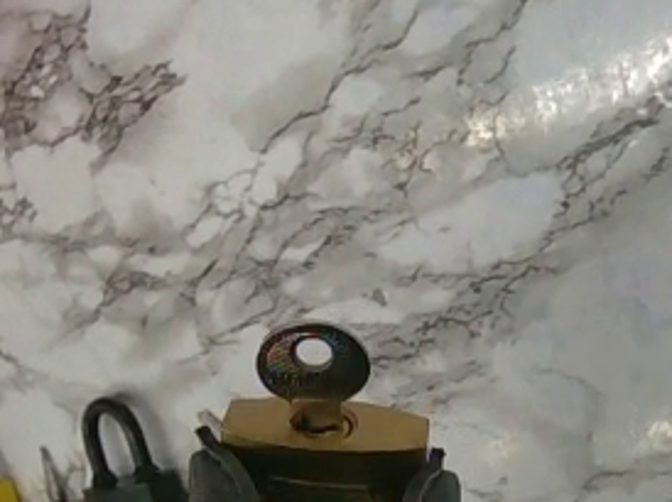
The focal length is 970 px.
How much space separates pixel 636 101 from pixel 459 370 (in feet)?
0.371

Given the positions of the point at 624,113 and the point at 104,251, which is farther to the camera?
the point at 104,251

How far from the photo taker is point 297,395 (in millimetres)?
135

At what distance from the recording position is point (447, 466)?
0.354 m

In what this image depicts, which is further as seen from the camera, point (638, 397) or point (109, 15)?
point (109, 15)

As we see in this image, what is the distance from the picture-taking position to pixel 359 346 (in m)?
0.134

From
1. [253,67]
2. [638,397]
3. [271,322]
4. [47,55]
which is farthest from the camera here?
[47,55]

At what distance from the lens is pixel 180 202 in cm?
40.7

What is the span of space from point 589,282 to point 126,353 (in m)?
0.235

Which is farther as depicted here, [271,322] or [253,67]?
[271,322]

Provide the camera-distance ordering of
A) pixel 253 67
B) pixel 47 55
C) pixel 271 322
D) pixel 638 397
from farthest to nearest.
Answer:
pixel 47 55 → pixel 271 322 → pixel 253 67 → pixel 638 397

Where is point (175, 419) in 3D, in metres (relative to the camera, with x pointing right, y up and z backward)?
(-0.073, -0.078, -0.442)

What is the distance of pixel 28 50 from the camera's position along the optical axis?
0.442 meters

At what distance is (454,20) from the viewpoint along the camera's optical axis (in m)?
0.313

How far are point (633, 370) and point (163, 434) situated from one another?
9.27 inches

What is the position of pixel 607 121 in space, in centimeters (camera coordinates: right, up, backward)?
(8.1, 3.9, -29.0)

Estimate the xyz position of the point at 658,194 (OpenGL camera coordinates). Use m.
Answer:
(0.096, 0.017, -0.284)

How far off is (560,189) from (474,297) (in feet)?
0.164

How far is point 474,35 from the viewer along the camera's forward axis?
0.310m

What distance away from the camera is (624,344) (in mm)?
301

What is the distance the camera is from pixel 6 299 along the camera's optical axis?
0.500m

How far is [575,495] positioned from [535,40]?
5.99 inches
